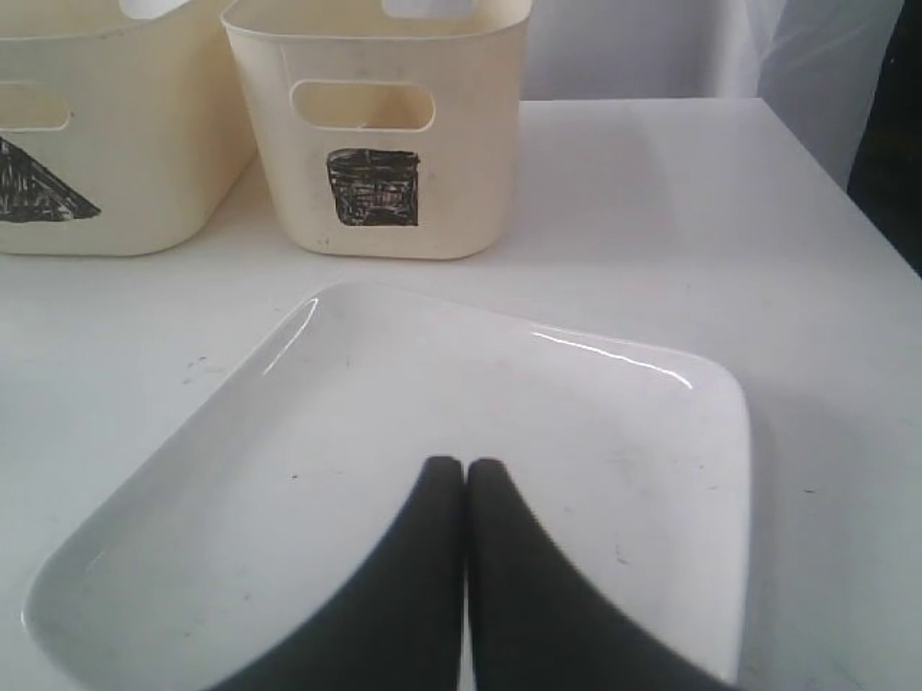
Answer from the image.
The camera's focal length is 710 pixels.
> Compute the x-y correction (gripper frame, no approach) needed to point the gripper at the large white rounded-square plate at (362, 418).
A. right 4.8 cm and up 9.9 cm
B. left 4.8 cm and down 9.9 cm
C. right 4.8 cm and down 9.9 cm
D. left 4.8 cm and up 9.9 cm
B.
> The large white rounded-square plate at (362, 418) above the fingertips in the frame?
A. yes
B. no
A.
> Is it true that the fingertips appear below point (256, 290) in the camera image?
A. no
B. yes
B.
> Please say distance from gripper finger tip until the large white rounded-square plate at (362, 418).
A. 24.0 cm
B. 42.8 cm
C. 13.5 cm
A.
